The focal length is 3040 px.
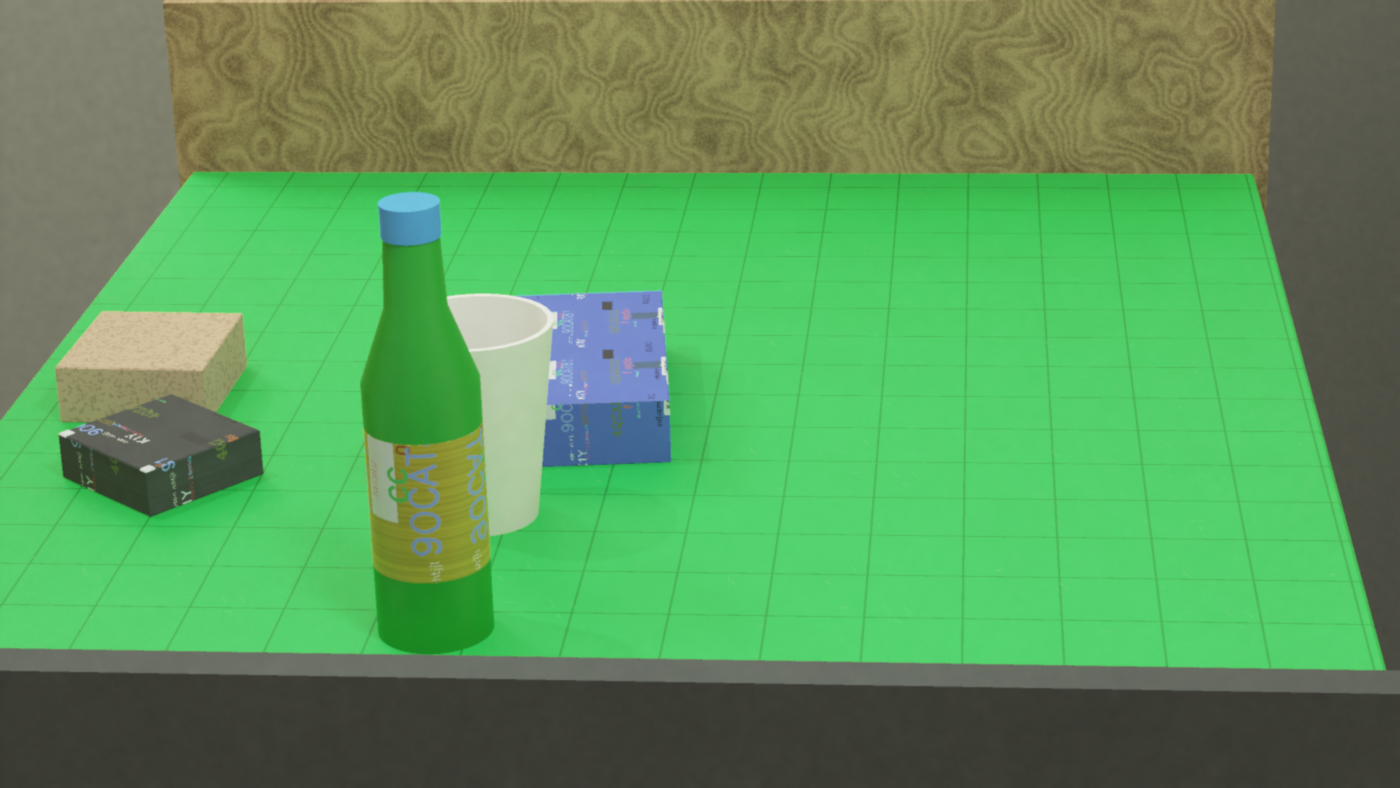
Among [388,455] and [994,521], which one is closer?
[388,455]

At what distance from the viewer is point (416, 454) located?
59.06 inches

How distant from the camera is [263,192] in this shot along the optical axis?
225.0cm

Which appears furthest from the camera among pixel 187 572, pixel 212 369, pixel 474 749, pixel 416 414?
pixel 212 369

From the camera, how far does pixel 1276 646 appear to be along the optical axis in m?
1.525

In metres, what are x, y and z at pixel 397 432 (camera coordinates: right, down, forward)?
(-0.149, 0.019, 1.498)

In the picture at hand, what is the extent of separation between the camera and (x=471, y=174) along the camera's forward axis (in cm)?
227.7

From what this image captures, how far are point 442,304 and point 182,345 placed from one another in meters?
0.409

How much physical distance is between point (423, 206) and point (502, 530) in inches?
10.23

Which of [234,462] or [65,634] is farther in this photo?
[234,462]

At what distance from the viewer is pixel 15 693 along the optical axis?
1231 mm

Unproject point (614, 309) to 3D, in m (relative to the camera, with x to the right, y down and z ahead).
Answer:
(-0.053, -0.052, 1.886)

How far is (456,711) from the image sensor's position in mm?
1217

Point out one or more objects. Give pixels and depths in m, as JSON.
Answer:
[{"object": "box", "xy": [161, 454], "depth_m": 1.719}]

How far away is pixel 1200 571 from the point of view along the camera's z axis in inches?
63.32

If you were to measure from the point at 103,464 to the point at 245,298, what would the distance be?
330 mm

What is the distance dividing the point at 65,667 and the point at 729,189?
1.069 meters

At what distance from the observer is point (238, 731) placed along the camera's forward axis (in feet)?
4.032
